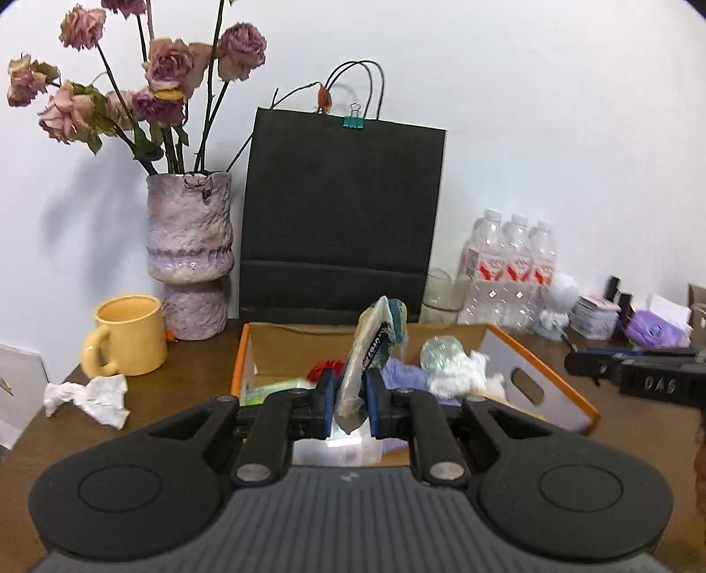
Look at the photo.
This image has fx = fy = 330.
Q: what depth is the yellow mug near (128, 335) at
Use m.
A: 0.323 metres.
Q: Is the orange cardboard box near (547, 382) more remote from the camera than the spot at pixel (387, 169)? True or false?
A: False.
Q: Which is nearer to us in this shot, the black paper bag near (340, 221) or the crumpled tissue near (88, 395)?
A: The crumpled tissue.
Q: For this image, determine the depth of the spot at pixel (284, 327). Use m.
A: 0.374 metres.
Q: Please tell me the depth of the spot at pixel (568, 327) as seen from the camera. Use m.
A: 0.651 metres.
Q: So is the spot at pixel (330, 444) further from the camera than 0.1 metres, would you say? True or false?
A: True.
Q: What depth does the camera see the spot at pixel (251, 191) at? Use m.
A: 0.385 metres.
Q: depth check: the spot at pixel (217, 239) beyond the spot at pixel (626, 284)? True or false?
A: False.
